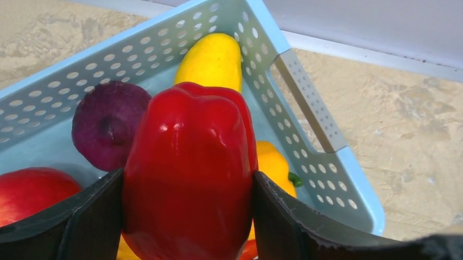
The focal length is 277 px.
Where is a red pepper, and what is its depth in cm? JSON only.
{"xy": [188, 161], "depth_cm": 10.6}
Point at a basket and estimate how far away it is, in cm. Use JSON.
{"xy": [313, 103], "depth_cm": 19.4}
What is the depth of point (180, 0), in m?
0.307
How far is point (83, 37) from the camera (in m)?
0.282
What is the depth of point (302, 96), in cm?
19.6
